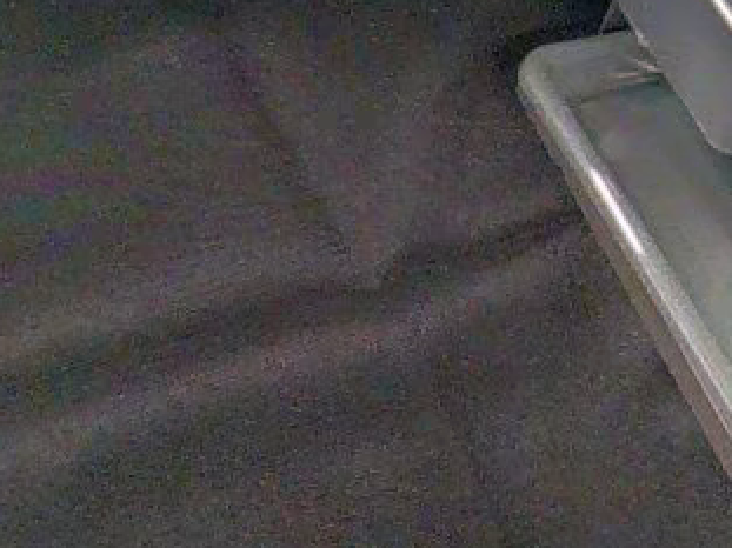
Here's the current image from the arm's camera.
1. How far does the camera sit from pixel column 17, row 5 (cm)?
Roughly 29.4 centimeters.
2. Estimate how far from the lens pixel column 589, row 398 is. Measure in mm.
About 241 millimeters.
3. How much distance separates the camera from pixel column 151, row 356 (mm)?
It's about 237 millimeters away.
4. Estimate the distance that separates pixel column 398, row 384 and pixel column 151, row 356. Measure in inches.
2.5 inches
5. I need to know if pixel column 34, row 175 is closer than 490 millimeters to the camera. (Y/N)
Y
